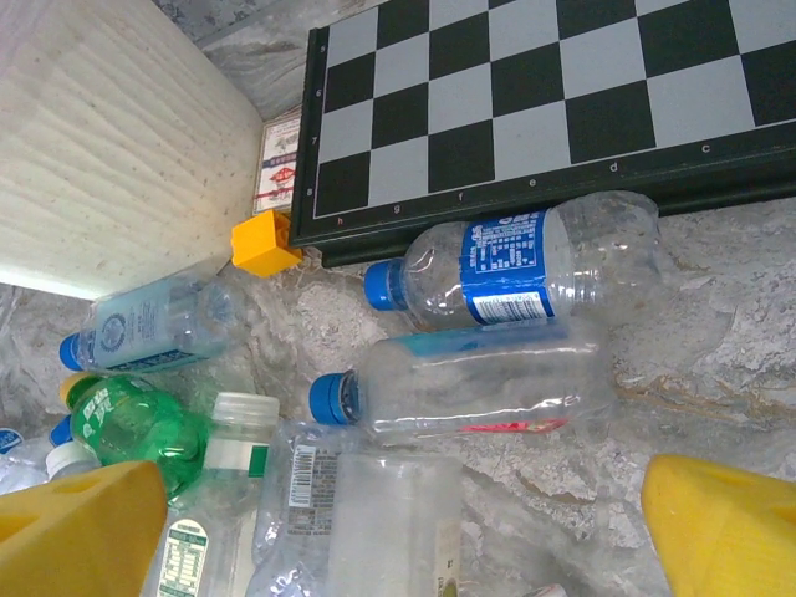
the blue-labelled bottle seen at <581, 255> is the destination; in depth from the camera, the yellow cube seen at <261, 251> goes closer
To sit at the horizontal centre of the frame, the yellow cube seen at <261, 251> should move right.
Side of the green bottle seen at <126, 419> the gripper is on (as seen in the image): right
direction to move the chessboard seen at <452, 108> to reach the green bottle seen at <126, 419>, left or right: left
